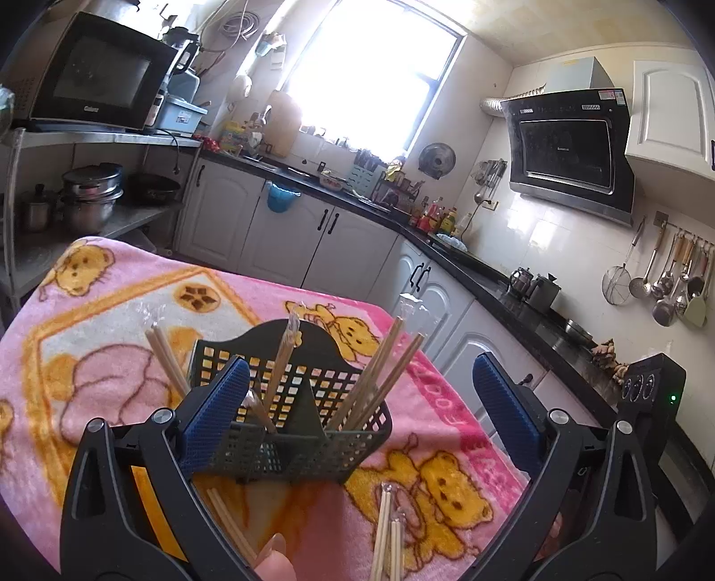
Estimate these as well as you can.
Query: What's the range from the camera to the surface at 138,186? No need to be exact. Use a full sentence.
Result: From the lens, the surface at 138,186 is about 0.9m away.
Query: Tell me the distance from the camera to the surface at 332,169. No need to be exact. Use a full sentence.
Result: Measured from the camera, the surface at 332,169 is 1.9m away.
Query: Please determine how far apart the surface at 138,186 and the surface at 527,403 are. No need to be exact. Use a full sentence.
Result: The segment joining the surface at 138,186 and the surface at 527,403 has a length of 1.5m.
Query: Range to the surface at 332,259? No need to be exact. Use a full sentence.
Result: The camera depth at the surface at 332,259 is 1.6m.
Query: Give me the range from the camera to the surface at 217,269. No need to be exact. Use a full sentence.
Result: The surface at 217,269 appears at a camera distance of 1.5m.
Query: Judging by depth only, is the surface at 527,403 nearer to the viewer than the surface at 342,367? (yes/no)
Result: yes
Query: What depth would a depth sensor at the camera report for the surface at 355,200? No need to be exact. Use a full sentence.
Result: Relative to the camera, the surface at 355,200 sits at a depth of 1.6m.
Query: Straight-line distance, the surface at 355,200 to the surface at 217,269? No need to be exact. Use a full sentence.
Result: The distance separating the surface at 355,200 and the surface at 217,269 is roughly 0.9m.
